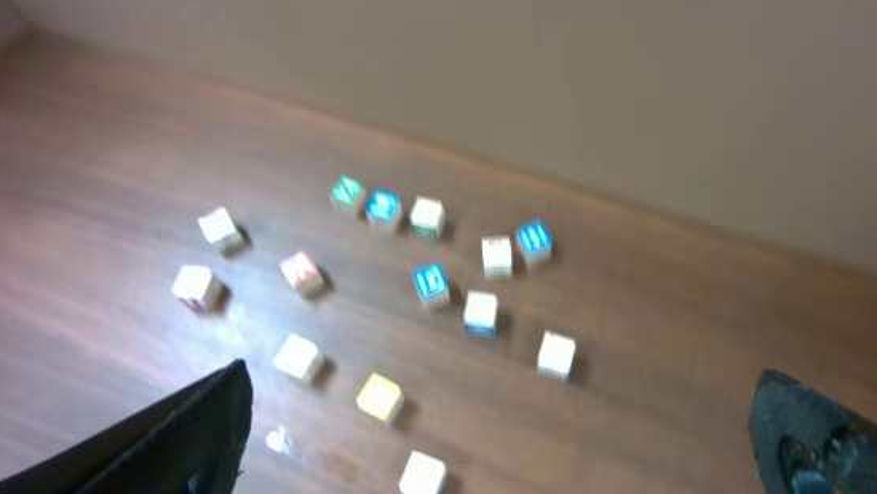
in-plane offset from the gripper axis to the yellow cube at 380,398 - 0.112 m left and 0.287 m down.
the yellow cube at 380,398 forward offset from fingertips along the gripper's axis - 0.284 m.
